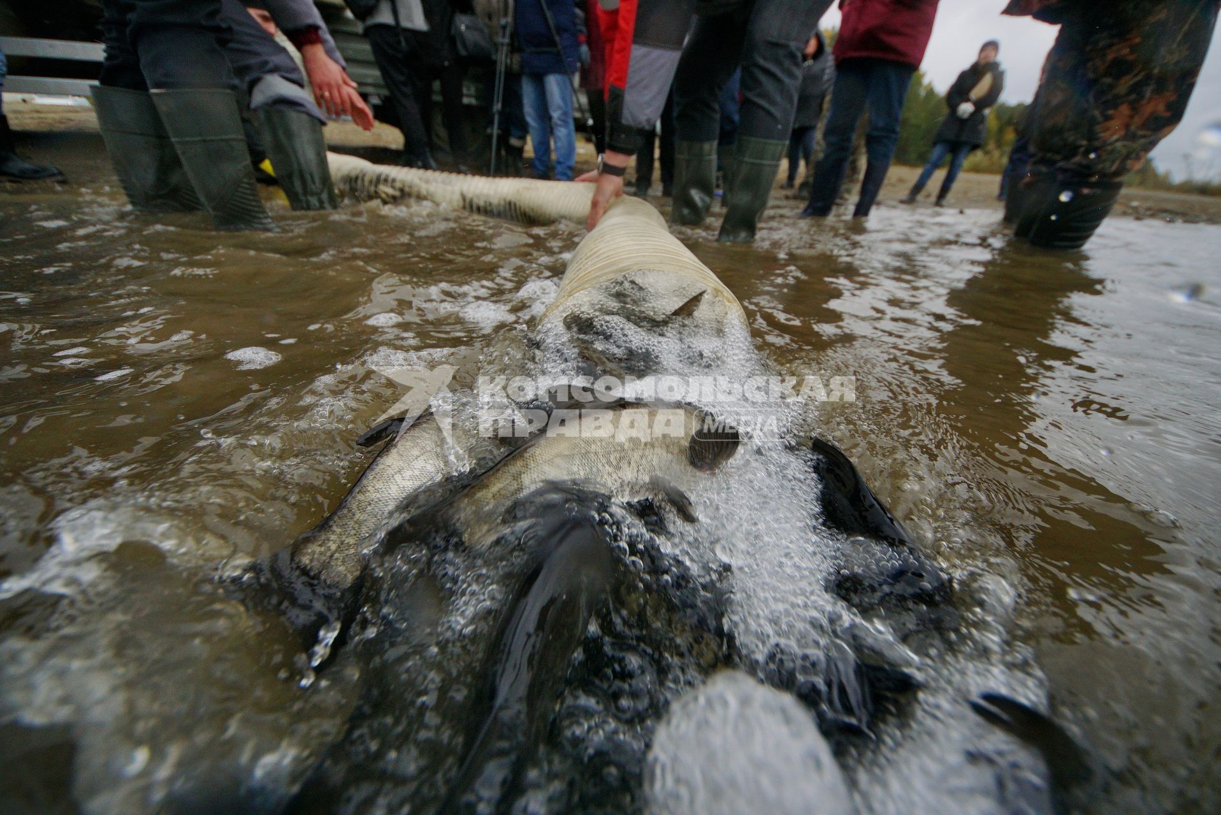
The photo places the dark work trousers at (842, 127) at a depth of 2575 millimeters.
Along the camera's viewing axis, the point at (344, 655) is 758 millimeters out.
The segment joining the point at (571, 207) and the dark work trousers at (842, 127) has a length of 1325 millimeters.
